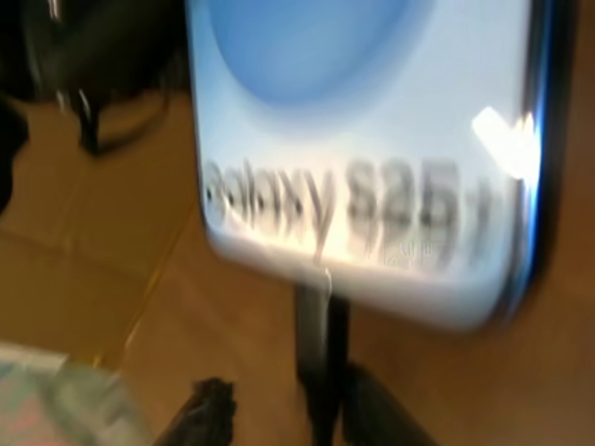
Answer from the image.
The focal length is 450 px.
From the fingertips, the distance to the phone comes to 6.6 centimetres.
